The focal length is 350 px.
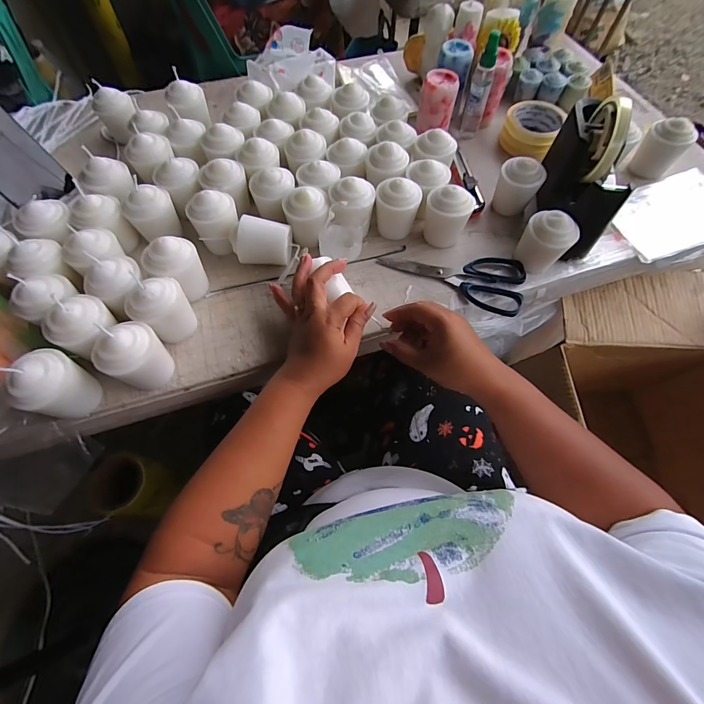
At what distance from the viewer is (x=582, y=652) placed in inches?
6.84

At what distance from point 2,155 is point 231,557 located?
1.666 ft

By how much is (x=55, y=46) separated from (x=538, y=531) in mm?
2476

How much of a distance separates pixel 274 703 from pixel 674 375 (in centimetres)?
74.8

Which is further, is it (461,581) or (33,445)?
(33,445)

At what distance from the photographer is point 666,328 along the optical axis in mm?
552

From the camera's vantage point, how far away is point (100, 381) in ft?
1.260

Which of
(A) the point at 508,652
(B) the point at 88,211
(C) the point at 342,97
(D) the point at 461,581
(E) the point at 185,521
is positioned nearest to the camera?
(A) the point at 508,652

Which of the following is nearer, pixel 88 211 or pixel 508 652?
pixel 508 652

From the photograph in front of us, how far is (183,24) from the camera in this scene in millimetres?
1139

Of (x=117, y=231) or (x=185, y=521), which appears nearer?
(x=185, y=521)

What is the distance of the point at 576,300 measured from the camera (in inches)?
21.96

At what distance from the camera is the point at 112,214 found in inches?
16.78

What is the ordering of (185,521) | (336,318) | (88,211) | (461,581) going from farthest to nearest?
1. (88,211)
2. (336,318)
3. (185,521)
4. (461,581)

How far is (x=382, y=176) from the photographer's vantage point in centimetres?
46.9

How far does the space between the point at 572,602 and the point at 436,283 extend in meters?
0.341

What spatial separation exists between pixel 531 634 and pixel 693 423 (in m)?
0.615

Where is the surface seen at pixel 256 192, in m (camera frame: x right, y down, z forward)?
(-0.122, -0.204, 0.453)

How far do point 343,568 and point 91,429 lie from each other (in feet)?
1.079

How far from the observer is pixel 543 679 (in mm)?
166

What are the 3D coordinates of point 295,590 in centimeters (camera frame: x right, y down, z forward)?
(-3.2, 13.5, 20.1)

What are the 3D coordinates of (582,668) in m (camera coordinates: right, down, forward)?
(0.110, 0.151, 0.169)

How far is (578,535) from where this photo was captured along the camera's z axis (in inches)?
8.96
